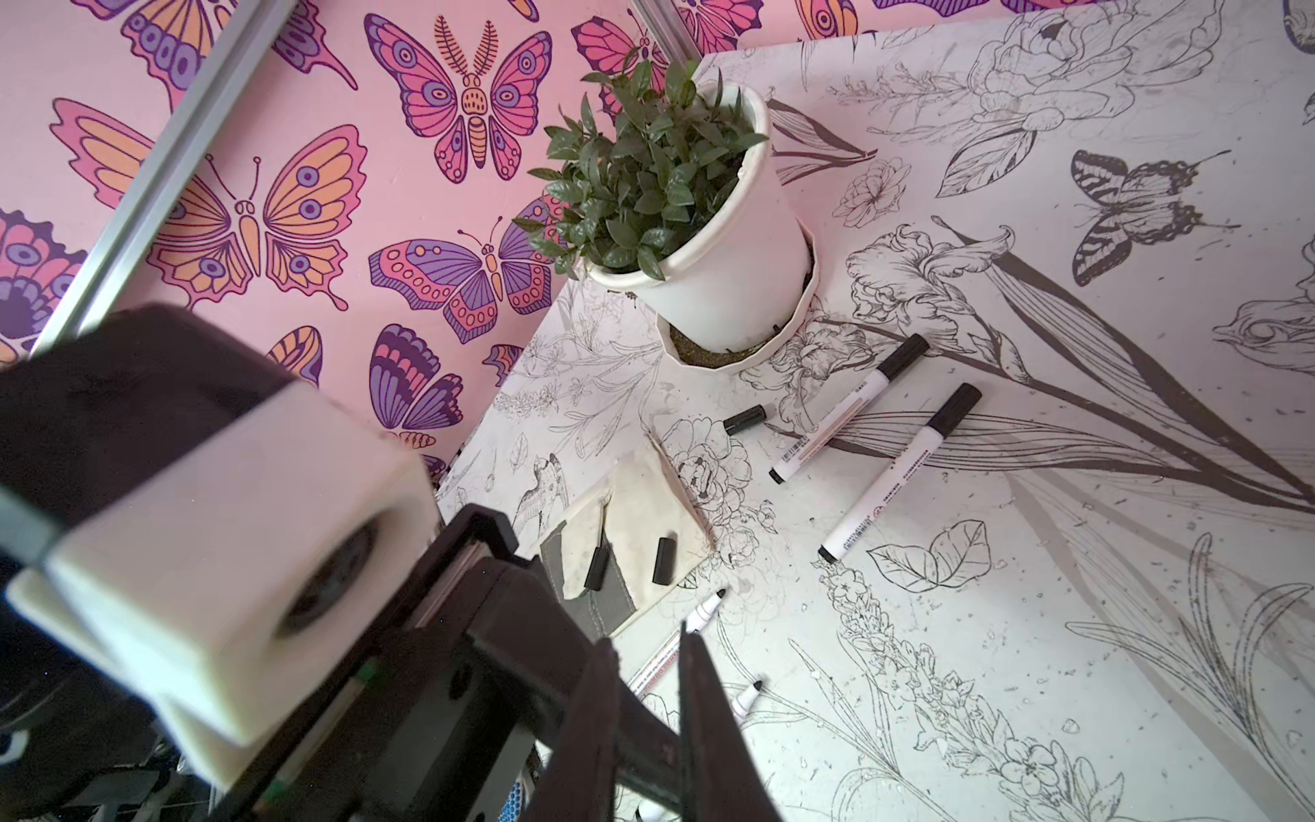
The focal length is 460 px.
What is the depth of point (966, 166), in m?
0.355
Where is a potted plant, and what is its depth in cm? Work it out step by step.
Location: (678, 227)
Edges: (632, 291), (740, 86)
Size in the image = √((740 − 632)² + (291 − 86)²) = 232 px
True size ≈ 15.5 cm
Distance from the camera = focal length × true size ÷ size in the image = 460 × 15.5 ÷ 232 = 30.7 cm
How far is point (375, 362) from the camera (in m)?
0.631
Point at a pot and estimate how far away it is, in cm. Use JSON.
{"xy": [728, 292], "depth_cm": 34.8}
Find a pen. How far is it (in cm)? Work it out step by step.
Location: (929, 438)
Edges: (824, 558), (973, 386)
Size in the image = √((973 − 824)² + (558 − 386)²) = 228 px
True size ≈ 13.7 cm
Distance from the camera = focal length × true size ÷ size in the image = 460 × 13.7 ÷ 228 = 27.6 cm
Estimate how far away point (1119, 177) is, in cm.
29.1
